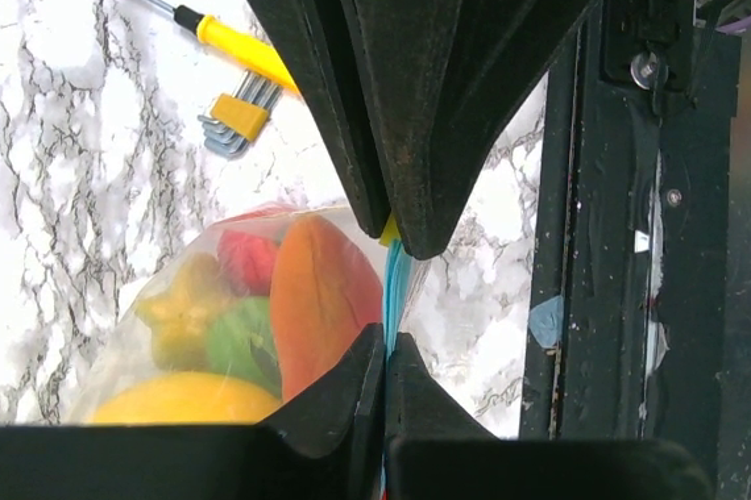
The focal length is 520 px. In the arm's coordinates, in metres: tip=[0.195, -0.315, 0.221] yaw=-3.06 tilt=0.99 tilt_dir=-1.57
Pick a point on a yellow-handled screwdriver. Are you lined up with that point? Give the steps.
Yellow-handled screwdriver: pixel (244, 48)
Going straight down, the gripper lands at: (361, 342)
Error right in the image: about -0.079 m
Error up in the image: about 0.192 m
Image right, in the arm's axes = (cos(yaw), sin(yaw)) = (cos(-3.06), sin(-3.06)) = (-0.997, -0.082)
Image up, in the arm's axes = (-sin(yaw), cos(yaw)) = (0.082, -0.997)
Move = error right * image right + error up * image up = -0.079 * (-0.997, -0.082) + 0.192 * (0.082, -0.997) = (0.095, -0.185) m
Goal = tip + move = (0.195, -0.315) + (0.095, -0.185) = (0.290, -0.500) m
Length of the move = sqrt(0.095^2 + (-0.185)^2) = 0.208 m
Lined up (within 0.02 m)? 0.208 >= 0.02, so no
